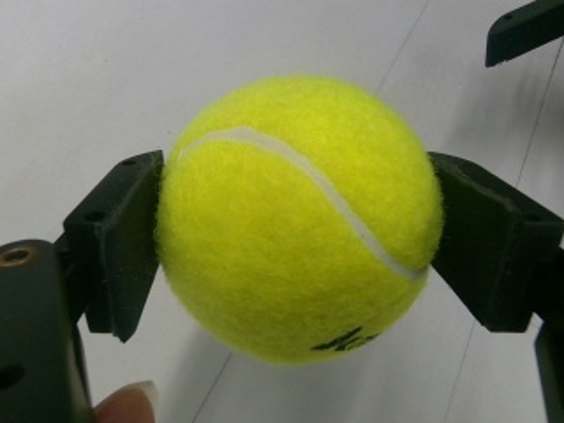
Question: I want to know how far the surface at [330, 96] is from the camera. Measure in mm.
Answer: 87 mm

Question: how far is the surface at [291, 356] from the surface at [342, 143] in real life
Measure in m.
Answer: 0.050 m

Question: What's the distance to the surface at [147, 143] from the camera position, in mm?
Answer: 188 mm

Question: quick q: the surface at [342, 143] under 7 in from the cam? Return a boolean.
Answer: true

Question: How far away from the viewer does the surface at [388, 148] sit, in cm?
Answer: 8.4 cm

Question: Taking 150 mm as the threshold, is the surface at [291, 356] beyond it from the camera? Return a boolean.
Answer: false

